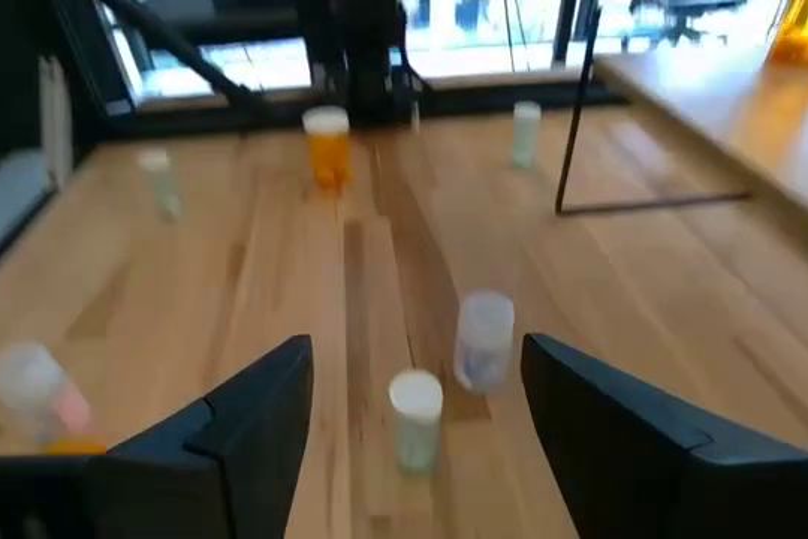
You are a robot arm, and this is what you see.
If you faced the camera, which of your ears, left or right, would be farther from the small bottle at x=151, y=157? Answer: Left
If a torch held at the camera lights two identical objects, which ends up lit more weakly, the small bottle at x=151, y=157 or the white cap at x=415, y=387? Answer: The small bottle
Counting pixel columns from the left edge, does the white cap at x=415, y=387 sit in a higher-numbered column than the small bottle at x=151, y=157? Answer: Yes
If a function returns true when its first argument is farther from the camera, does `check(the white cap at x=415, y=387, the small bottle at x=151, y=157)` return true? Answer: No
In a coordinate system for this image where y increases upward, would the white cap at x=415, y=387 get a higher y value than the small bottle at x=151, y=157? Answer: No
